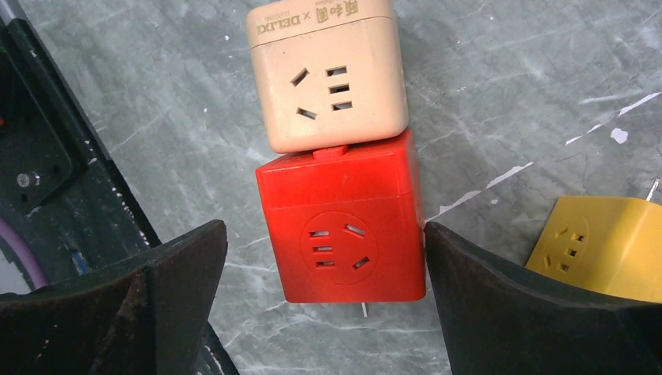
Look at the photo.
Q: Can you confirm the jaws are lined up with the beige socket located at (325, 42) to within 0.03 m? Write 1 for yes and 0 for no.
A: 0
Q: If I wanted my jaws lined up with the red cube socket located at (339, 191), how far would I slide sideways? Measure in meters. Just the number. Use signs: + is right.
A: 0.006
Q: Along the line the hand is pointing, how far ahead of the fingertips does the beige socket located at (325, 42) lie? Measure in meters. Just the number.
A: 0.038
Q: How far back from the lens is the red cube socket located at (339, 191)? Measure in meters. Just the number.
A: 0.123
